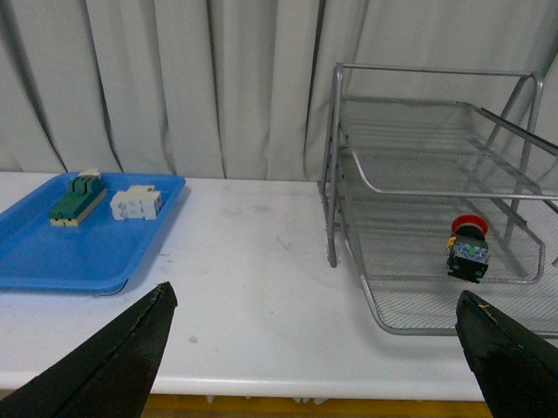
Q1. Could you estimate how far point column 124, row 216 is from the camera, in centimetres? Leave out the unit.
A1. 62

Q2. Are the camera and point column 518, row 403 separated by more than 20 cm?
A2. No.

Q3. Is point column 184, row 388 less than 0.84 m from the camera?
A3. Yes.

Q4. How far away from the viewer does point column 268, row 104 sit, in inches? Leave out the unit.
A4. 26

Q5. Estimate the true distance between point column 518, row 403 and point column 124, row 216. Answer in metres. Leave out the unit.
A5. 0.63

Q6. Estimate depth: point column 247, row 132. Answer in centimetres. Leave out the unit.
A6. 69

